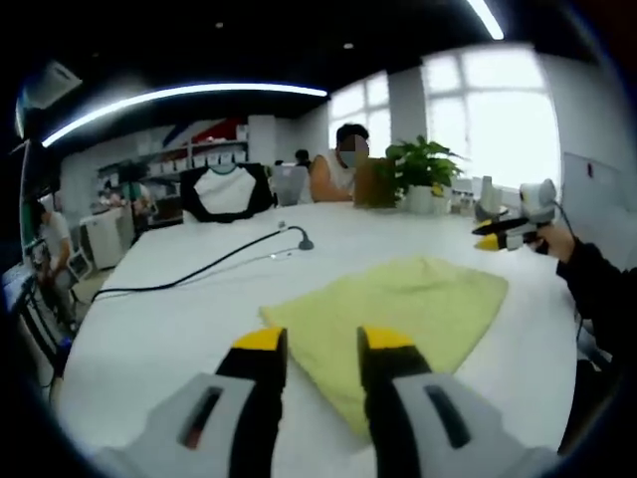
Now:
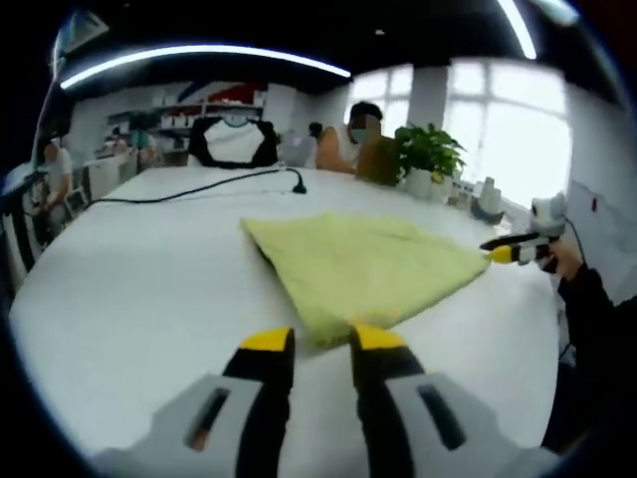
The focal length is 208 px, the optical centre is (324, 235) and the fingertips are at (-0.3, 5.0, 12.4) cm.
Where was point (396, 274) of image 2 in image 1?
[425, 339]
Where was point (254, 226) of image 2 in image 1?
[273, 312]
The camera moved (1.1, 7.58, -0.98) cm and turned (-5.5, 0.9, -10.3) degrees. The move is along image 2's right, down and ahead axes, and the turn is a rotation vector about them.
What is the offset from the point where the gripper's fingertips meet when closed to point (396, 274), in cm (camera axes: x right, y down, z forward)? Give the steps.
Same point in image 1: (425, 339)
Lens distortion: too large to triangulate
Depth by eye ≈ 22.0 cm
Right of the camera ≈ 8.0 cm
Down from the camera ≈ 4.3 cm
Offset = (right, down, depth) − fingertips = (8.0, 4.3, 22.0) − (-0.3, 5.0, 12.4) = (8.3, -0.7, 9.6) cm
Between the fingers? no
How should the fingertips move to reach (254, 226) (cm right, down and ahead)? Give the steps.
Same point in image 1: (273, 312)
Lens distortion: too large to triangulate
Depth by eye ≈ 26.2 cm
Right of the camera ≈ -9.2 cm
Down from the camera ≈ -1.2 cm
Offset = (right, down, depth) − fingertips = (-9.2, -1.2, 26.2) − (-0.3, 5.0, 12.4) = (-8.9, -6.2, 13.8) cm
Between the fingers? no
